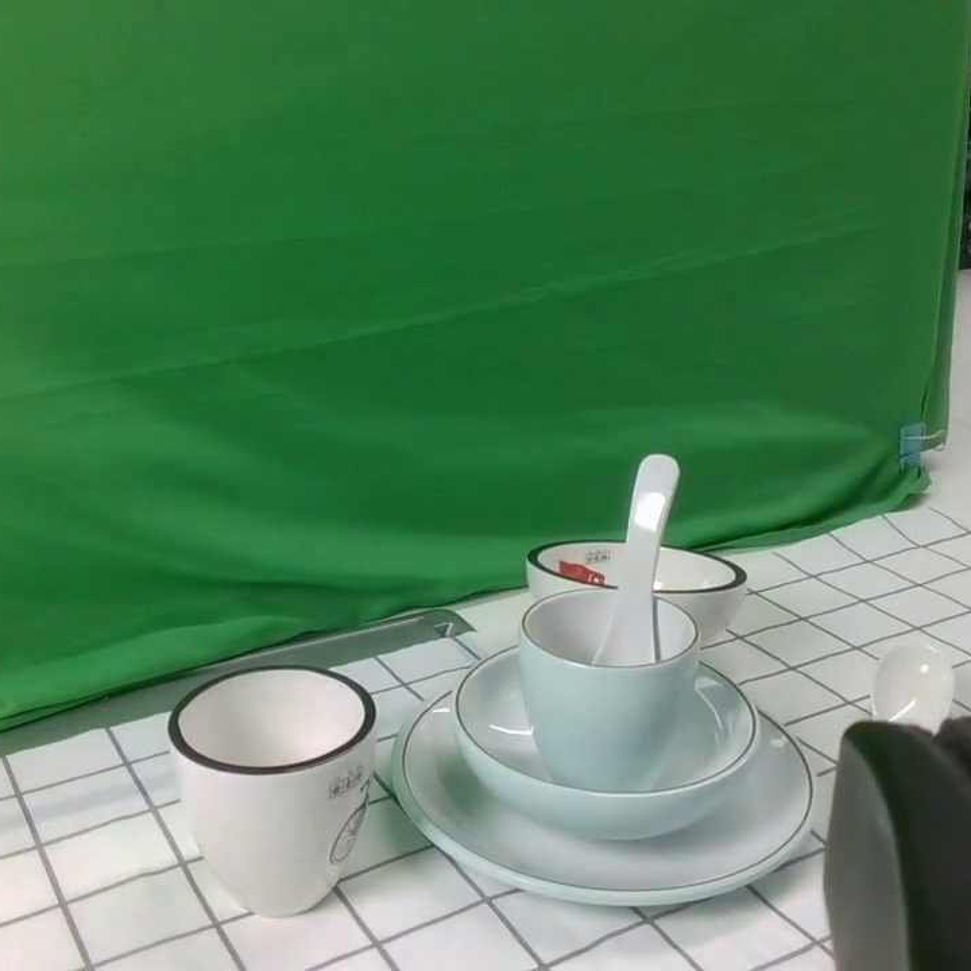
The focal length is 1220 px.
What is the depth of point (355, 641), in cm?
66.6
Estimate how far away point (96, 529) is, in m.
0.597
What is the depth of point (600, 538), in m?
0.749
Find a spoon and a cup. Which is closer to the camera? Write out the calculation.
Spoon: pixel (915, 672), depth ~ 60.5 cm
Cup: pixel (273, 730), depth ~ 48.1 cm
Comparison: 48.1 < 60.5
Closer: cup
